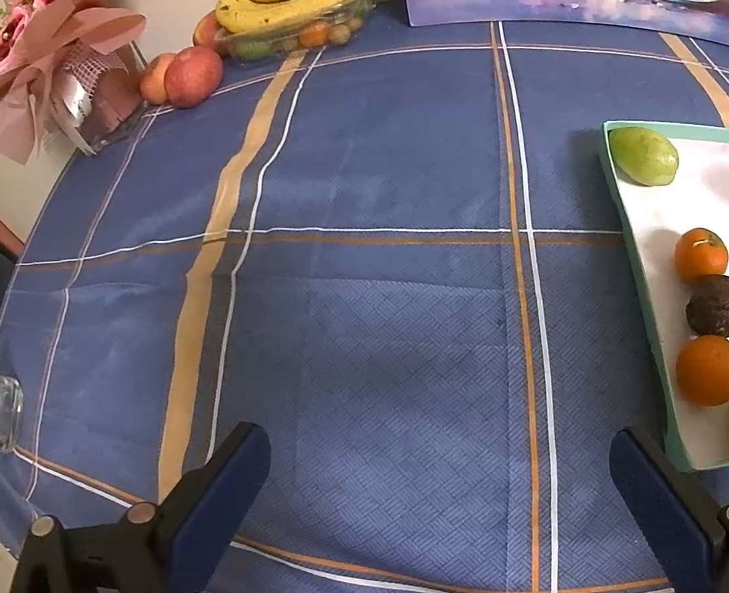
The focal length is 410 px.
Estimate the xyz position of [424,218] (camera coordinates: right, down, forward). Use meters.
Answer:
(0.039, -0.051, 0.263)

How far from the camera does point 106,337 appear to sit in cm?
30.3

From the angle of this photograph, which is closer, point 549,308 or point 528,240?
point 549,308

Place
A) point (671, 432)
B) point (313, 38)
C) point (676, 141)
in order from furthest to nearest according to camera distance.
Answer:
point (313, 38) > point (676, 141) > point (671, 432)

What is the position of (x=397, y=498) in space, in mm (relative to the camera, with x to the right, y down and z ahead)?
(14, 104, 192)

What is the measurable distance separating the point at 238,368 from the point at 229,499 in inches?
6.86

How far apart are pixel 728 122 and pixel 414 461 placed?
1.219 ft

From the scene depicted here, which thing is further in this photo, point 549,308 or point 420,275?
point 420,275

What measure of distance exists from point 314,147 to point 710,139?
1.042ft

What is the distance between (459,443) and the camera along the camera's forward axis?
196mm

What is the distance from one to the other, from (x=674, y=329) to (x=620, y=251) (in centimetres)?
6.0

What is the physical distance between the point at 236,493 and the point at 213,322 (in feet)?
0.66

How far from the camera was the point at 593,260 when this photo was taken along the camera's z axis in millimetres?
218

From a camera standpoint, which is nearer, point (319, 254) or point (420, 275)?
point (420, 275)

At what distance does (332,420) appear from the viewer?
22.1 cm

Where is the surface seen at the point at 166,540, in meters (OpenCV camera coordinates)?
(-0.041, 0.046, 0.062)

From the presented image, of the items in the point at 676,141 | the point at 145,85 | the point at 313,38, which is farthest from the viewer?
the point at 145,85

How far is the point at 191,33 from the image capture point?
48.6 centimetres

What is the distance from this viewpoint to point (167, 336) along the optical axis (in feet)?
0.92

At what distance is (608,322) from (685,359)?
51 mm

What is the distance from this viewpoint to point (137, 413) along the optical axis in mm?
261

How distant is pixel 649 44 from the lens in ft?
0.96

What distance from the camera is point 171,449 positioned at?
9.51 inches
